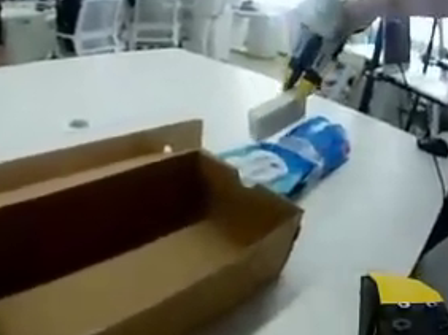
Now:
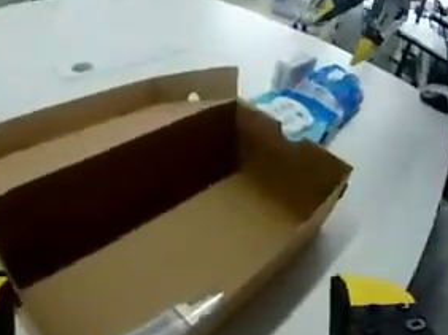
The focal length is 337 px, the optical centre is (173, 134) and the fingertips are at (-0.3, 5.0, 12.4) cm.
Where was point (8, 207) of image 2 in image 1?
out of view
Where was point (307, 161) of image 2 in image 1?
[256, 204]
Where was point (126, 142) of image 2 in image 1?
[92, 181]
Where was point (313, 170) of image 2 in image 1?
[260, 212]
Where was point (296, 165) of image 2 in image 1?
[246, 208]
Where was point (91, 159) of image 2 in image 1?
[56, 193]
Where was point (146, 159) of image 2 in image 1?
[109, 198]
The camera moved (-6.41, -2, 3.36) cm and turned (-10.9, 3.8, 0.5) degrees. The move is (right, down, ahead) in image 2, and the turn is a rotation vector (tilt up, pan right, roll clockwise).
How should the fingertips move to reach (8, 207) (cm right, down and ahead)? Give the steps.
In image 1: out of view, so can't triangulate
Depth ≈ 22.6 cm
Right of the camera ≈ -12.3 cm
Down from the camera ≈ 5.5 cm
From the fingertips = (right, down, depth) - fingertips = (-12.3, 5.5, 22.6) - (-0.3, 5.0, 12.4) = (-12.0, 0.5, 10.2) cm
Between the fingers? no
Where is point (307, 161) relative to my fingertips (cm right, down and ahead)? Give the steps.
In image 1: (256, 204)
Lens distortion: small
Corrected for the turn = (256, 204) rotated by (10.9, -3.8, -0.5) degrees = (231, 138)
Shift in x = 231 - 307 = -76 px
Pixels from centre = 231 - 173 = 58 px
Depth = (focal length * move right - pixels from centre * move ahead) / shift = (337 * (-6.41) - 58 * 3.36) / (-76) = (-2160.17 - 194.88) / (-76) = -2355.05 / (-76) = 31.0 cm
Right of the camera ≈ 13.2 cm
Down from the camera ≈ 2.7 cm
From the fingertips = (right, down, depth) - fingertips = (13.2, 2.7, 31.0) - (-0.3, 5.0, 12.4) = (13.5, -2.3, 18.6) cm
Between the fingers? no
